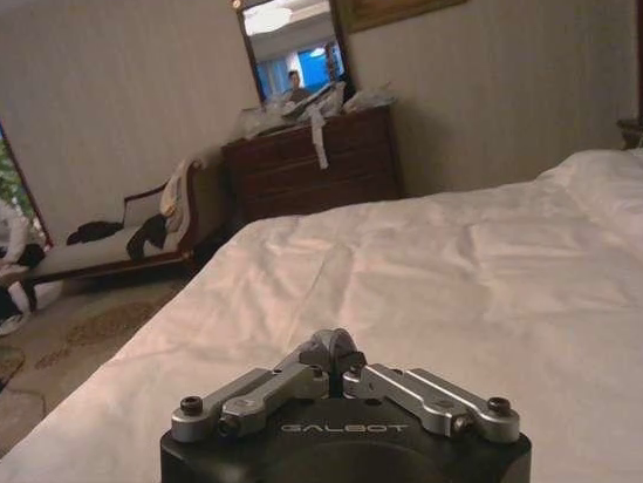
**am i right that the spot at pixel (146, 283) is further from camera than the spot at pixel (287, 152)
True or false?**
True.

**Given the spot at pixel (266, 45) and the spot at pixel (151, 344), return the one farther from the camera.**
The spot at pixel (266, 45).

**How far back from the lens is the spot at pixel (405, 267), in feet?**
3.4 ft.

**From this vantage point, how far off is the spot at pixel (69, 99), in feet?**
12.5 ft.

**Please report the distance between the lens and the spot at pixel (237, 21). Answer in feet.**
11.2 ft.

